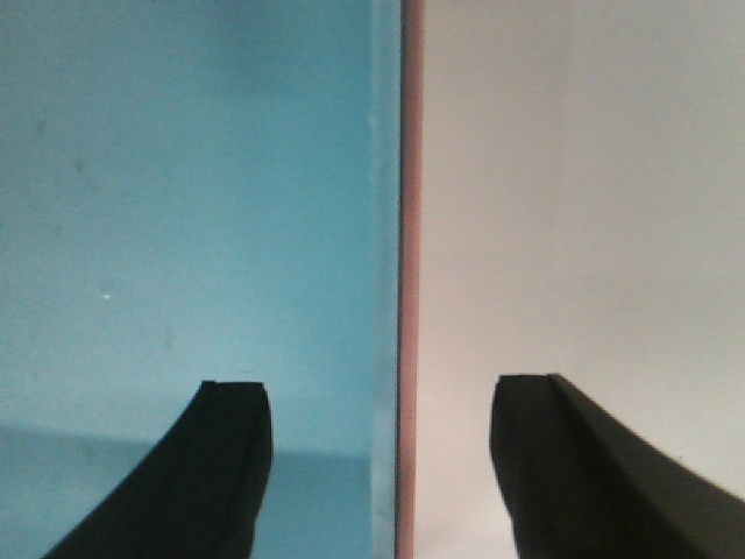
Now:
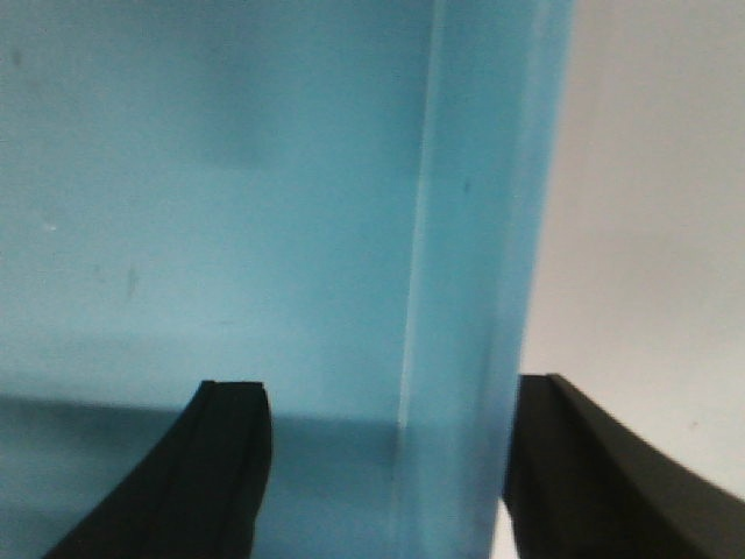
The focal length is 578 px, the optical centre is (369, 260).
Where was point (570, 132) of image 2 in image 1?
[528, 202]
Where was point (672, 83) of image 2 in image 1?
[612, 158]
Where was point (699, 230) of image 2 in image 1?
[653, 281]
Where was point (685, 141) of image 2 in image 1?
[630, 206]
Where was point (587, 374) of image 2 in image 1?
hidden
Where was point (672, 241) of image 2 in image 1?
[630, 292]
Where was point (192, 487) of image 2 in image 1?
on the gripper
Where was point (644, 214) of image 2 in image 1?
[602, 270]
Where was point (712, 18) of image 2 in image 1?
[641, 102]
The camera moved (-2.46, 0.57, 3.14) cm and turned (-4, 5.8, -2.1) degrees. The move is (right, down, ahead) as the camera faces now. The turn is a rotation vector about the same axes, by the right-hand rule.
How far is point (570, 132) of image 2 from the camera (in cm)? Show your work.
Same point in image 1: (528, 202)
Lens distortion: small
Without the rotation = (528, 202) rotated by (4, -5.8, 2.1) degrees = (470, 167)
Disparity in x = 470 - 570 = -100 px
Pixels from centre = 470 - 369 = 101 px
Depth = (focal length * move right - pixels from centre * move ahead) / disparity = (578 * (-2.46) - 101 * 3.14) / (-100) = (-1421.88 - 317.14) / (-100) = -1739.02 / (-100) = 17.4 cm
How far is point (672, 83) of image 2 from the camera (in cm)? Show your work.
Same point in image 1: (612, 158)
Lens distortion: small
Without the rotation = (612, 158) rotated by (4, -5.8, 2.1) degrees = (553, 128)
Disparity in x = 553 - 672 = -119 px
Pixels from centre = 553 - 369 = 184 px
Depth = (focal length * move right - pixels from centre * move ahead) / disparity = (578 * (-2.46) - 184 * 3.14) / (-119) = (-1421.88 - 577.76) / (-119) = -1999.64 / (-119) = 16.8 cm
